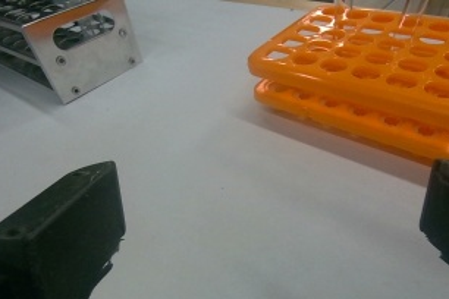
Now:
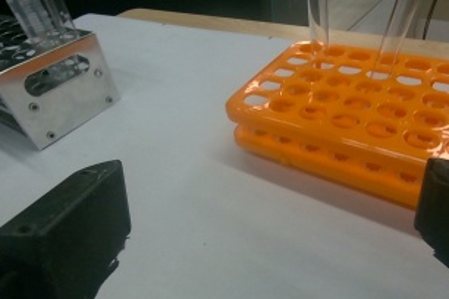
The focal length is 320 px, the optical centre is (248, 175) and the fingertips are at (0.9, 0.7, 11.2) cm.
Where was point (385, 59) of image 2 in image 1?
[408, 21]
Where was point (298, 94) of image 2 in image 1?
[320, 50]
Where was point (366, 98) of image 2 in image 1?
[387, 55]
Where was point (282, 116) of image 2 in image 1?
[303, 69]
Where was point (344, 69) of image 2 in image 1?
[366, 30]
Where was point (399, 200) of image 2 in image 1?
[416, 153]
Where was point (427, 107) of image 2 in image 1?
out of view
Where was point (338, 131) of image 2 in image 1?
[358, 82]
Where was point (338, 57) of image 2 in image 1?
[360, 20]
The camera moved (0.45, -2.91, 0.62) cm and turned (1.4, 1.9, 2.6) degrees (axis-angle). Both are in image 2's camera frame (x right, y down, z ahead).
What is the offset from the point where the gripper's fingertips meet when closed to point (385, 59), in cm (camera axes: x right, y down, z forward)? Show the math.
In image 1: (408, 21)
Lens distortion: small
Without the rotation = (408, 21) rotated by (-1.4, -1.9, -2.6) degrees = (386, 26)
Shift in y = 26 − 59 = -33 px
Pixels from centre = 26 − 175 = -149 px
Depth = (focal length × move down − pixels from centre × move ahead) / shift = (320 × (-2.91) − (-149) × 0.62) / (-33) = (-931.2 − (-92.38)) / (-33) = -838.82 / (-33) = 25.4 cm
Right of the camera = (x − centre x) × depth / focal length = (385 − 248) × 25.4 / 320 = 10.9 cm
Down from the camera = (y − centre y) × depth / focal length = (59 − 175) × 25.4 / 320 = -9.2 cm
Offset = (right, down, depth) − fingertips = (10.9, -9.2, 25.4) − (0.9, 0.7, 11.2) = (10.0, -9.9, 14.2) cm
Between the fingers? no
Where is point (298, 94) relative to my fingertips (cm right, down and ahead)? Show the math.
In image 1: (320, 50)
Lens distortion: small
Without the rotation = (320, 50) rotated by (-1.4, -1.9, -2.6) degrees = (303, 57)
Shift in y = 57 − 94 = -37 px
Pixels from centre = 57 − 175 = -118 px
Depth = (focal length × move down − pixels from centre × move ahead) / shift = (320 × (-2.91) − (-118) × 0.62) / (-37) = (-931.2 − (-73.16)) / (-37) = -858.04 / (-37) = 23.2 cm
Right of the camera = (x − centre x) × depth / focal length = (298 − 248) × 23.2 / 320 = 3.6 cm
Down from the camera = (y − centre y) × depth / focal length = (94 − 175) × 23.2 / 320 = -5.9 cm
Offset = (right, down, depth) − fingertips = (3.6, -5.9, 23.2) − (0.9, 0.7, 11.2) = (2.7, -6.6, 12.0) cm
Between the fingers? no
